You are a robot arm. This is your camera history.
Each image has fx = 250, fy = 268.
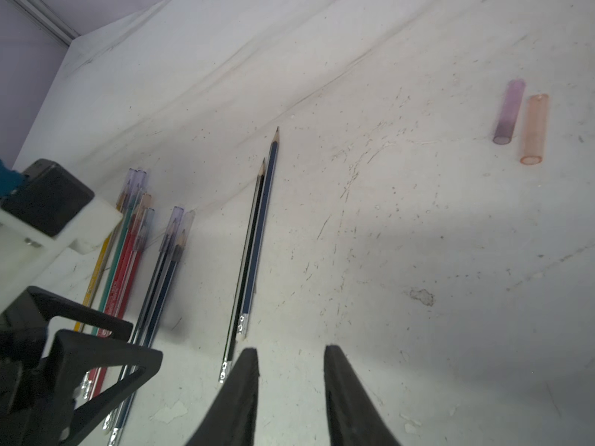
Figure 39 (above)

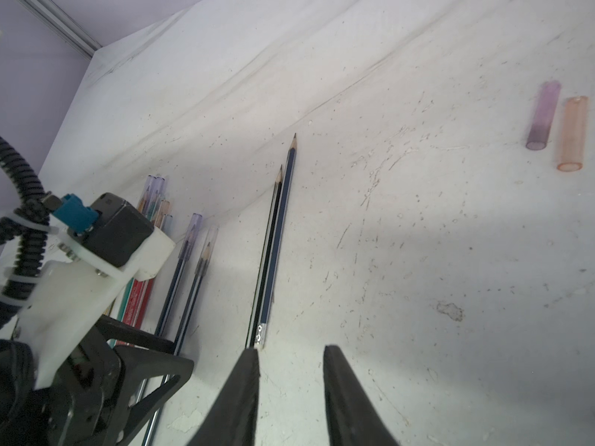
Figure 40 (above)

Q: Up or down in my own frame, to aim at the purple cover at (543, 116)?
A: up
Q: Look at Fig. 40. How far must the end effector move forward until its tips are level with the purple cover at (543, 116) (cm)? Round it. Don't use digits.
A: twelve centimetres
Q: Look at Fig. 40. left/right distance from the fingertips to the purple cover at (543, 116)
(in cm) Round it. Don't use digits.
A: seventeen centimetres right
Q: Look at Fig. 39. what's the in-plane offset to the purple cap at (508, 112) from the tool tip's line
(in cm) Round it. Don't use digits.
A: sixteen centimetres right and seven centimetres up
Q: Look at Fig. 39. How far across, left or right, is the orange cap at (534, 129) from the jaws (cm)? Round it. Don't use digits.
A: seventeen centimetres right
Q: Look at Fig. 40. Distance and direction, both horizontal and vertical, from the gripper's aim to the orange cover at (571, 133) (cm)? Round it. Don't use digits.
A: eighteen centimetres right and six centimetres up
